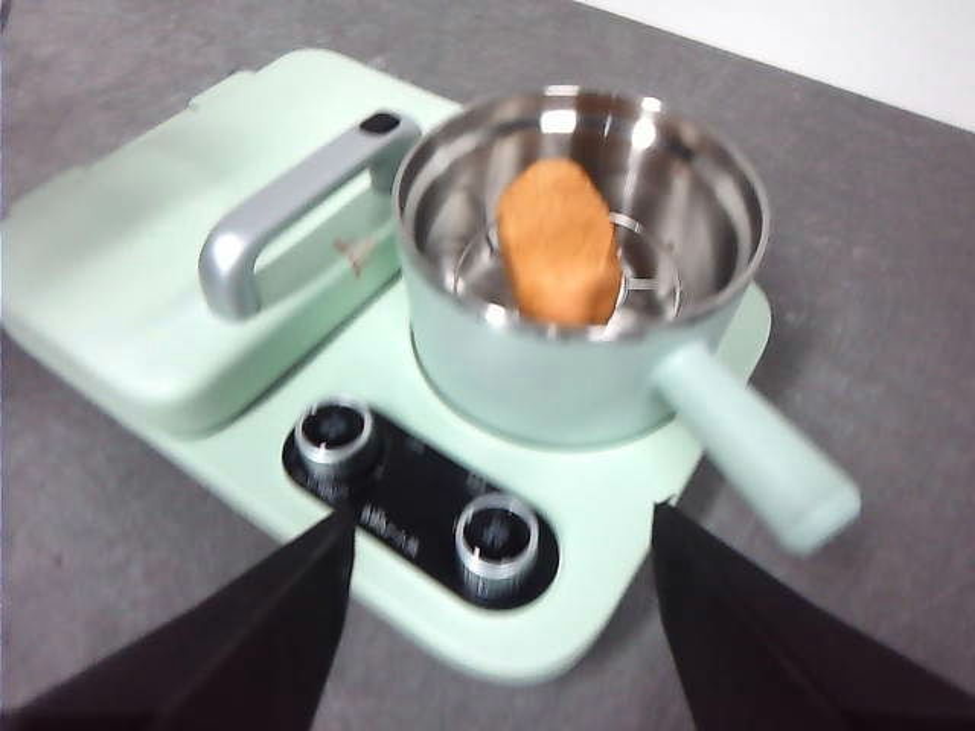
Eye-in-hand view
What's the approach distance from the fingertips to the control knobs near (495, 533)? Reply in plain English. Along the tool axis, the control knobs near (495, 533) sit beyond the tool tip by 4.8 inches.
How far left or right, up or down, and forward or back must the fingertips move to reach the potato near (562, 245)? Reply in plain English. In the end effector's own frame, reaching the potato near (562, 245) takes a move of 1.0 inches to the right, 0.6 inches up and 6.9 inches forward.
Determine whether the straight side handle near (754, 448) is positioned to the right of the gripper in the frame. Yep.
need to line up on the control knobs near (495, 533), how much each way
Reply in plain English. In the plane perpendicular to the gripper's axis, the tool must move to align with the control knobs near (495, 533) by 0.1 inches to the left and 3.4 inches down.
